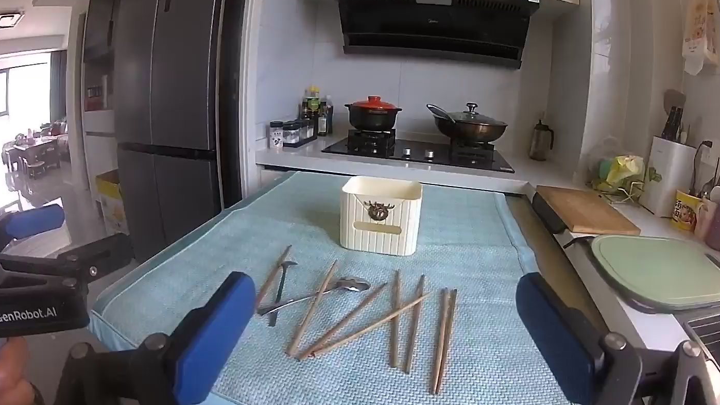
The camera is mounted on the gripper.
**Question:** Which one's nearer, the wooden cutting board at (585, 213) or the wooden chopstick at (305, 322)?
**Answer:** the wooden chopstick

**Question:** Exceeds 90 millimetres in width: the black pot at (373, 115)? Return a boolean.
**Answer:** true

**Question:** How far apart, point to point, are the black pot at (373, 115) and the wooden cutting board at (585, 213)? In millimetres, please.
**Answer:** 913 millimetres

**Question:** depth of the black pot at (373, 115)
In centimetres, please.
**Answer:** 132.1 centimetres

